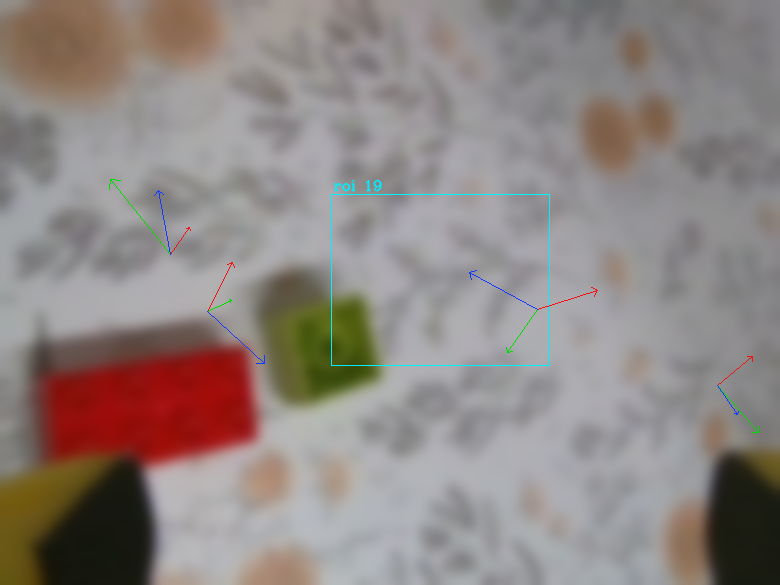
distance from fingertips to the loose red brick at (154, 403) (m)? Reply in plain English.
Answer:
Around 0.192 m to the loose red brick at (154, 403).
